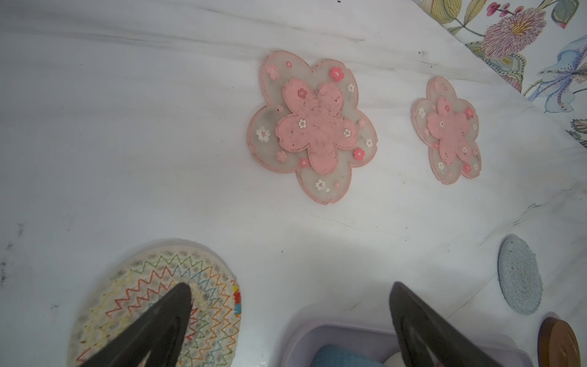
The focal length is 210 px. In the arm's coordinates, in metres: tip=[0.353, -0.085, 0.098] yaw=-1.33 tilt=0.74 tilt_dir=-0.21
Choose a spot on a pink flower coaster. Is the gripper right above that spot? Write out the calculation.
Pink flower coaster: at (310, 135)
Spot straight below the gripper: (249, 262)
Error right in the picture ≈ 0.060 m
Error up in the picture ≈ 0.115 m
Picture right, in the arm's axes = (cos(yaw), sin(yaw)) = (cos(-1.33), sin(-1.33)) = (0.238, -0.971)
Picture up, in the arm's axes = (-sin(yaw), cos(yaw)) = (0.971, 0.238)
Move = error right · picture right + error up · picture up = 0.060 · (0.238, -0.971) + 0.115 · (0.971, 0.238) = (0.126, -0.031) m
Goal = tip + move = (0.353, -0.085) + (0.126, -0.031) = (0.479, -0.116) m
Length of the move = √(0.126² + (-0.031)²) = 0.130 m
Lined up (within 0.02 m)? 0.130 ≥ 0.02, so no
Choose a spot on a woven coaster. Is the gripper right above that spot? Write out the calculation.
Woven coaster: at (135, 286)
Spot straight below the gripper: (249, 262)
Error right in the picture ≈ -0.080 m
Error up in the picture ≈ -0.009 m
Picture right, in the arm's axes = (cos(yaw), sin(yaw)) = (cos(-1.33), sin(-1.33)) = (0.238, -0.971)
Picture up, in the arm's axes = (-sin(yaw), cos(yaw)) = (0.971, 0.238)
Move = error right · picture right + error up · picture up = -0.080 · (0.238, -0.971) + (-0.009) · (0.971, 0.238) = (-0.028, 0.076) m
Goal = tip + move = (0.353, -0.085) + (-0.028, 0.076) = (0.325, -0.009) m
Length of the move = √((-0.028)² + 0.076²) = 0.081 m
Lined up (within 0.02 m)? 0.081 ≥ 0.02, so no
